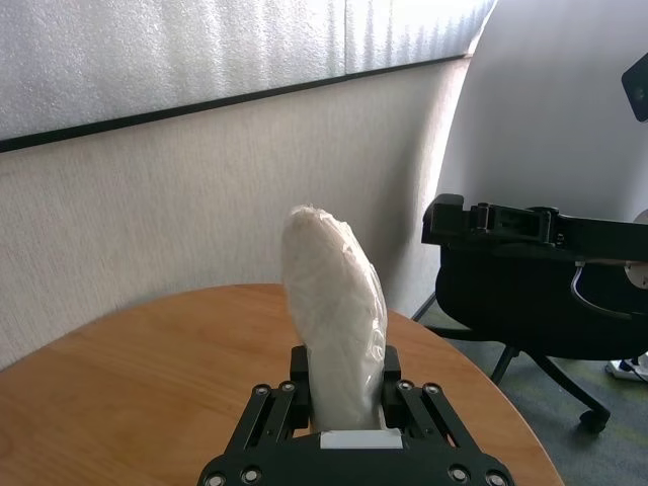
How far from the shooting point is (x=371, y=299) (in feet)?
0.55

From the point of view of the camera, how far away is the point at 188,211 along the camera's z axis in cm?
60.5

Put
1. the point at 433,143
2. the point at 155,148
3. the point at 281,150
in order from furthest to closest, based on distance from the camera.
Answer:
the point at 433,143 → the point at 281,150 → the point at 155,148

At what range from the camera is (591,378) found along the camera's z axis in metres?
1.40

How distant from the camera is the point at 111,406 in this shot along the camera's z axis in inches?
15.97

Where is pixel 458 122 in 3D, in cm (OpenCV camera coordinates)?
(42.2, -38.0, 120.3)

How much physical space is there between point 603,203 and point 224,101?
0.97 metres

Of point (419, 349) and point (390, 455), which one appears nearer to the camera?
point (390, 455)

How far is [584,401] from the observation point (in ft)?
4.00

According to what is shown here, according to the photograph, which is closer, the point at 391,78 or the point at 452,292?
the point at 391,78

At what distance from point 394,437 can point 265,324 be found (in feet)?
1.36

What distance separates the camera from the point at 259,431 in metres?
0.13

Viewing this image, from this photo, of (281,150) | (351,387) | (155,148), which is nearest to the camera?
(351,387)

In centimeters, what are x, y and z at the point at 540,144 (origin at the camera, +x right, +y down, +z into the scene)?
(59.6, -27.7, 106.4)

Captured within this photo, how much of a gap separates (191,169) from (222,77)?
138 millimetres

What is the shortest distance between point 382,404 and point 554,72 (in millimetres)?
1132

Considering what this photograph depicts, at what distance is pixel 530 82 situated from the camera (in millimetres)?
1036

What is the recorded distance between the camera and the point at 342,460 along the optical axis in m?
0.10

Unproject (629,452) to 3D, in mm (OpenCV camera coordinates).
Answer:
(910, 602, 1160)

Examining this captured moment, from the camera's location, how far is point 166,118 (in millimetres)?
534

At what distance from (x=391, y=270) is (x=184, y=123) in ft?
2.99

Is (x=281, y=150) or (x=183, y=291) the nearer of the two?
(x=183, y=291)

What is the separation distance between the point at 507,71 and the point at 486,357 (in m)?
1.00
